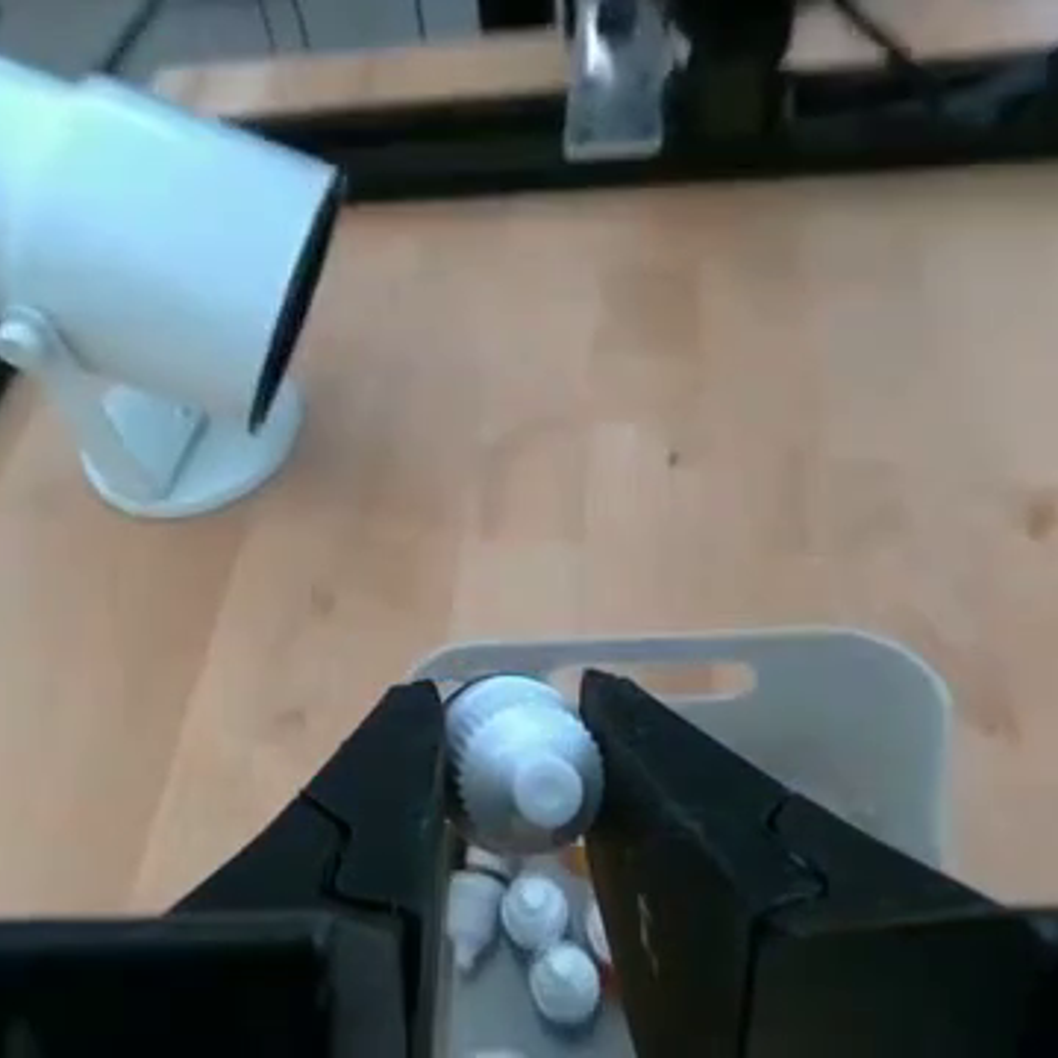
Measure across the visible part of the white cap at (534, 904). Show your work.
Actual span ≈ 2.1 cm
Endpoints: (534, 874), (534, 950)
Span in the image = 950 - 874 = 76 px
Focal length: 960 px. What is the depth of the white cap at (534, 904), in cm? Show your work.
Depth = focal length * actual span / span in the image = 960 * 2.1 / 76 = 26.5 cm
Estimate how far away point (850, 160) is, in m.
0.485
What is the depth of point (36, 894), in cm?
32.3
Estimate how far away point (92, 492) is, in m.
0.440
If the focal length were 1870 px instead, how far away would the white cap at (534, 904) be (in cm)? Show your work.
Depth = focal length * actual span / span in the image = 1870 * 2.1 / 76 = 51.7 cm
